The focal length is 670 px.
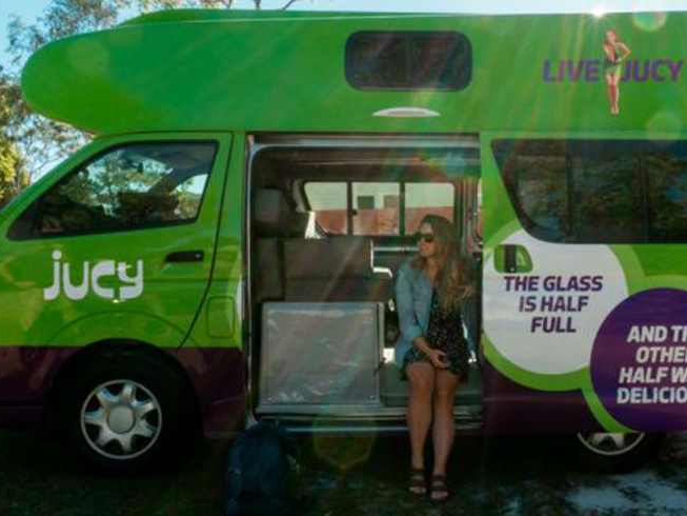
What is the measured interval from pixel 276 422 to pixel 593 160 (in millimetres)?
2473

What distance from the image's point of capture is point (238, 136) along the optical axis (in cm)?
394

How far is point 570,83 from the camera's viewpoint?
3915 mm

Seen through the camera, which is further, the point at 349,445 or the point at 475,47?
the point at 349,445

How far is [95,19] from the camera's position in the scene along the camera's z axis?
2091cm

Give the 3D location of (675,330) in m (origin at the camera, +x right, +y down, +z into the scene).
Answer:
(1.94, 0.42, 3.88)

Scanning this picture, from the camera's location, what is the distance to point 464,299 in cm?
433

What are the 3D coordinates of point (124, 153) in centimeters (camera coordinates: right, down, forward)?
(-130, -62, 397)

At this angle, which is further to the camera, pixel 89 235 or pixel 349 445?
pixel 349 445

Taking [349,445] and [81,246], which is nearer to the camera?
[81,246]

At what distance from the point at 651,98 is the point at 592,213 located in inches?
29.5

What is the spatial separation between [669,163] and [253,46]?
256 cm

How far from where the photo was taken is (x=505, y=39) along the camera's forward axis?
12.9ft

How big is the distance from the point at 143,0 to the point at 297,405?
18698mm

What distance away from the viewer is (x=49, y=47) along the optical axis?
13.2 feet

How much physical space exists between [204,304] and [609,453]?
2.70 m

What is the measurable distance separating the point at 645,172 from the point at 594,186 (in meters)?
0.31

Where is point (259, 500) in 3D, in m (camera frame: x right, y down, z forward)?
(-0.45, 1.28, 3.53)

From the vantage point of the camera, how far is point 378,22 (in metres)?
3.94

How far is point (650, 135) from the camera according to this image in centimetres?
392

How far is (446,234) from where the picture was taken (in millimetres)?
4087
